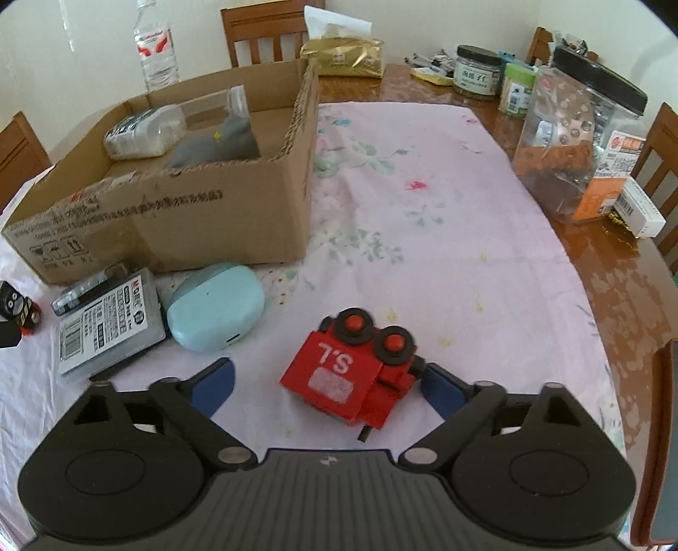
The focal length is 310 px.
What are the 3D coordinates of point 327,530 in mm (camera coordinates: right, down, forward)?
(0, 36, 38)

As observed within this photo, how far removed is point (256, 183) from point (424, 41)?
4.272 ft

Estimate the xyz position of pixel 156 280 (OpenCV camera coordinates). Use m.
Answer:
(-0.119, -0.007, 0.197)

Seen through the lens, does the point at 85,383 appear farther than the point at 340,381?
Yes

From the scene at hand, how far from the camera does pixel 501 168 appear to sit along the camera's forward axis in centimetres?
25.4

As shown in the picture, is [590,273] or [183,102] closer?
[590,273]

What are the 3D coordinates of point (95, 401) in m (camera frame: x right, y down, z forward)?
(-0.067, 0.032, 0.068)

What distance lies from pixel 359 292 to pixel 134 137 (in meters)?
0.273

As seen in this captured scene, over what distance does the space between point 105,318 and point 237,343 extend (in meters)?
0.088

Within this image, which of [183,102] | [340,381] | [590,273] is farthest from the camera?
[183,102]

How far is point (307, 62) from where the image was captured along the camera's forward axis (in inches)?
10.99

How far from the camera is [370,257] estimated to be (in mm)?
197

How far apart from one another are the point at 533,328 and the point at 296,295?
0.478ft

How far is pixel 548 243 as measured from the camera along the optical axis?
19.9 cm

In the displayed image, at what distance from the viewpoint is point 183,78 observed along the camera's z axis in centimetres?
98.6

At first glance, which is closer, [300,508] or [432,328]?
[300,508]

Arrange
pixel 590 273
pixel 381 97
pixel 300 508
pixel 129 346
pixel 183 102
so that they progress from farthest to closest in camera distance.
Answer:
pixel 381 97 > pixel 183 102 > pixel 590 273 > pixel 129 346 > pixel 300 508

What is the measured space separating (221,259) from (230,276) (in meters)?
0.022

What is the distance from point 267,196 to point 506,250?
16.4 cm

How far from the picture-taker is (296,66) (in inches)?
11.12

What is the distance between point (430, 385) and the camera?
0.124 meters

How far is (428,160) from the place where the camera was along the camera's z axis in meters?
0.260

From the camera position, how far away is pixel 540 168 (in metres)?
0.221
